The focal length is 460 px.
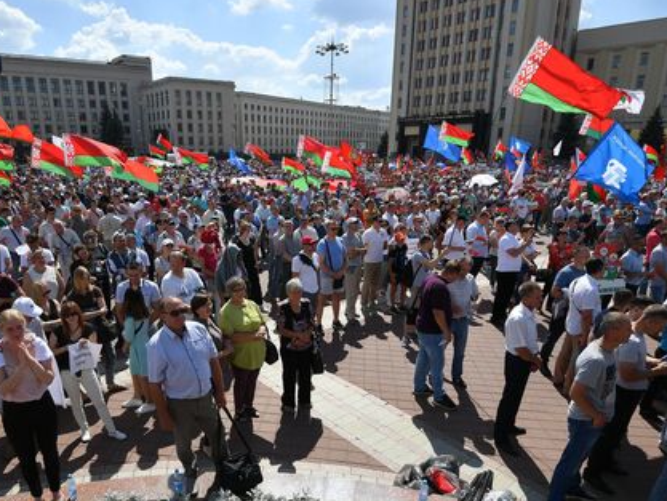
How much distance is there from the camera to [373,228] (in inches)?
374

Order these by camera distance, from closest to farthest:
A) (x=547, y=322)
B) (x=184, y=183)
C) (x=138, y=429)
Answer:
(x=138, y=429), (x=547, y=322), (x=184, y=183)

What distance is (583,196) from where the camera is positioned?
1735 cm

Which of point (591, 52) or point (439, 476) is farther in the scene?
point (591, 52)

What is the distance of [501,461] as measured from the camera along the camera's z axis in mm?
5174

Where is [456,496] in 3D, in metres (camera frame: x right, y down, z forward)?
(1.00, 2.08, 4.07)

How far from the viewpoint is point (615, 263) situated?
8520mm

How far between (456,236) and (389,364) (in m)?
3.34

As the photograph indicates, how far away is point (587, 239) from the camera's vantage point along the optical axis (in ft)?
50.0

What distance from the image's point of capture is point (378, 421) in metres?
5.75

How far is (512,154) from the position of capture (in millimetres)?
22724

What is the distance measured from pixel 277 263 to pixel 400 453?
16.2ft

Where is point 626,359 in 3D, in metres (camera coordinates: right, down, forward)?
(2.70, 1.03, 4.81)

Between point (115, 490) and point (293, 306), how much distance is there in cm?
262

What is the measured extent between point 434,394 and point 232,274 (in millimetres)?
3631

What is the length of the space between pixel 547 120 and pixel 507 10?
52.5 feet

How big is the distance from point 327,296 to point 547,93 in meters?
4.95

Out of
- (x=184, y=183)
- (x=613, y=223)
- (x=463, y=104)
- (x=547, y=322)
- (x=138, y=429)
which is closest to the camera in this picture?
(x=138, y=429)

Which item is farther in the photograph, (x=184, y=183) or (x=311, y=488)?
(x=184, y=183)

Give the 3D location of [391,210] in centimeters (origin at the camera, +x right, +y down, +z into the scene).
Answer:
(140, -102, 1234)

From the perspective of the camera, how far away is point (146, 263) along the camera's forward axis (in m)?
7.48

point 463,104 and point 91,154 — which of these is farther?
point 463,104

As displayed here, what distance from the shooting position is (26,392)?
3433 mm
